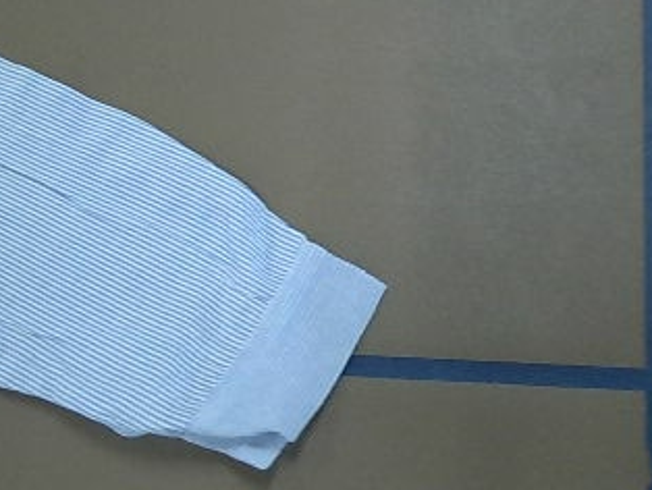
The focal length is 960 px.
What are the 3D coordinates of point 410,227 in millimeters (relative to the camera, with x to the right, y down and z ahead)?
(40, -8, 451)

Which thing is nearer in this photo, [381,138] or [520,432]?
[520,432]

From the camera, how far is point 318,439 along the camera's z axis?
423 mm

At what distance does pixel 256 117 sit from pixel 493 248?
13.7cm

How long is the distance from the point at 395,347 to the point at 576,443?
0.090 metres

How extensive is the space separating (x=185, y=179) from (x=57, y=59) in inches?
4.07

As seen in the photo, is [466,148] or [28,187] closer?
[466,148]

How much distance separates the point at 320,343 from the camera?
43.6 cm

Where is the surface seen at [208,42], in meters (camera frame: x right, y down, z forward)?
(-0.059, -0.103, 0.505)

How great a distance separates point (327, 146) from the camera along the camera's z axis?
47.3 cm

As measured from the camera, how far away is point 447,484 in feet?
1.331

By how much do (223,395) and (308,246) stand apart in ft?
0.264

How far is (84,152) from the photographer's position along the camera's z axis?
494 mm

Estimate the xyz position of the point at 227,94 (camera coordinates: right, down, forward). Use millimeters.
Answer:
(-49, -75, 493)

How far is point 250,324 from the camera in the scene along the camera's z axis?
0.443 metres

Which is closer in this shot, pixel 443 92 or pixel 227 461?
pixel 227 461

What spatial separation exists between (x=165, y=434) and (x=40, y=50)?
0.218m

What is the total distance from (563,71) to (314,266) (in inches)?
6.11

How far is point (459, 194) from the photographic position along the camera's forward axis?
0.452 metres

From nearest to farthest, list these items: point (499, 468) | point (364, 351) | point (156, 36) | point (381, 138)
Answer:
point (499, 468)
point (364, 351)
point (381, 138)
point (156, 36)

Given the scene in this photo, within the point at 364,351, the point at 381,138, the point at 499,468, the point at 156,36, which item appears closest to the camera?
the point at 499,468

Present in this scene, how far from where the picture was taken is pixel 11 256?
1.576 ft

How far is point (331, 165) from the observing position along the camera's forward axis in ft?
1.540
